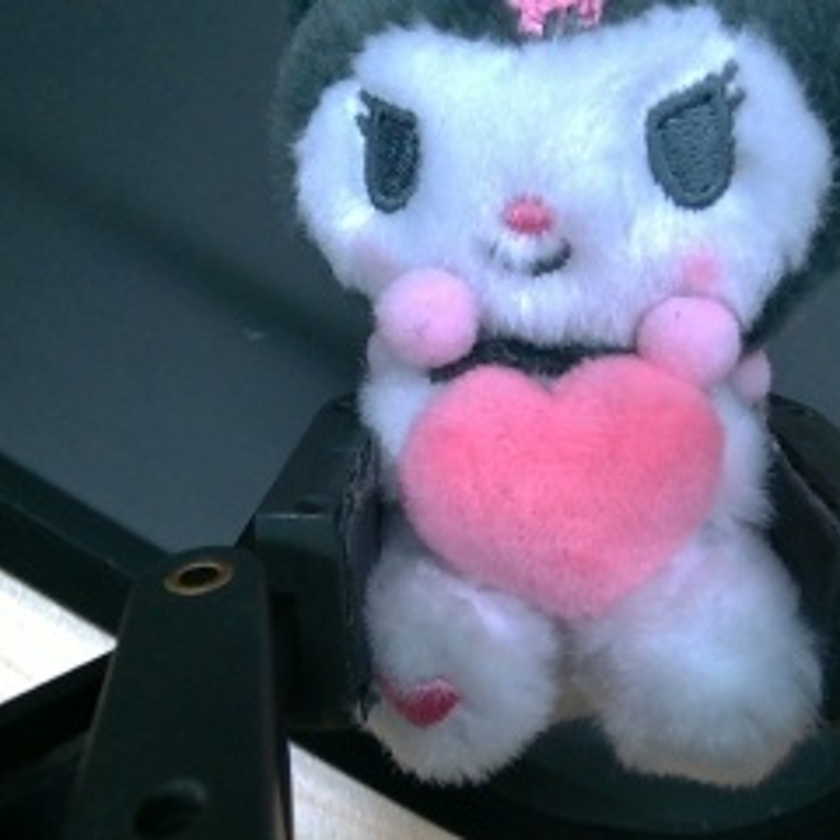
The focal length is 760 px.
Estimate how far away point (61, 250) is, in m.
0.165
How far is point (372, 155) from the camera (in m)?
0.072
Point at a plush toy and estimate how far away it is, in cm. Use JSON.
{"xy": [589, 169], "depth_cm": 6.6}
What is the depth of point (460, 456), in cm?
6.4
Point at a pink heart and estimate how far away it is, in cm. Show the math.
Location: (558, 477)
Endpoints: (433, 406), (690, 535)
Apparent size = sqrt((690 - 433)**2 + (535 - 406)**2) = 288 px
Physical size ~ 2.4 cm
Depth = focal length * physical size / apparent size = 760 * 2.4 / 288 = 6.3 cm
